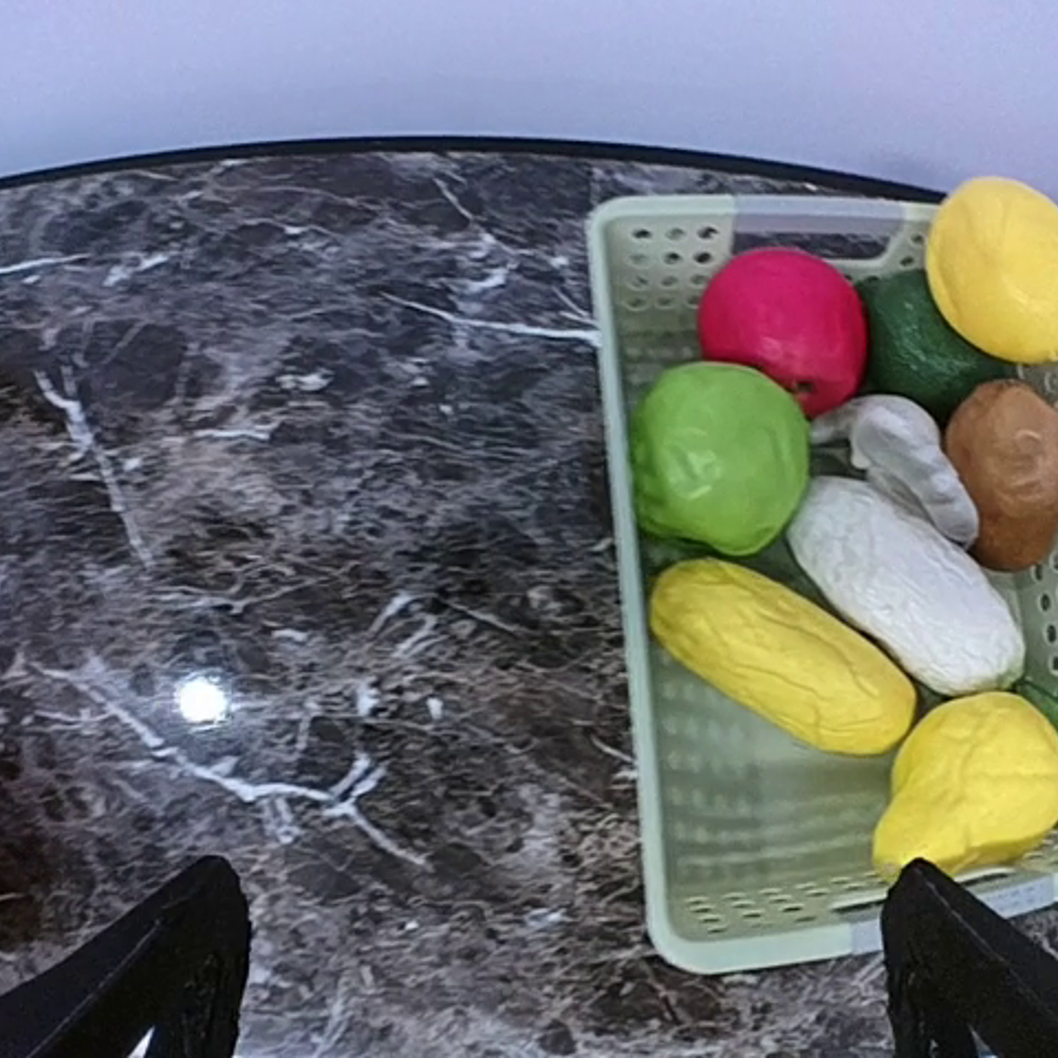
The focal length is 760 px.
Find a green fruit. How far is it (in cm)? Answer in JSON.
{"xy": [719, 439], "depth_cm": 27.1}
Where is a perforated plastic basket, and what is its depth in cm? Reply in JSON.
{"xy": [757, 821], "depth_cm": 29.2}
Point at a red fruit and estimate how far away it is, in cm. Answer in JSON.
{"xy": [776, 314], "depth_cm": 29.5}
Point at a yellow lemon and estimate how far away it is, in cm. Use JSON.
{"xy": [1008, 274], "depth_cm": 24.6}
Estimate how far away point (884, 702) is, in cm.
26.8
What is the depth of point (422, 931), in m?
0.283
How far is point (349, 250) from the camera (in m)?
0.396
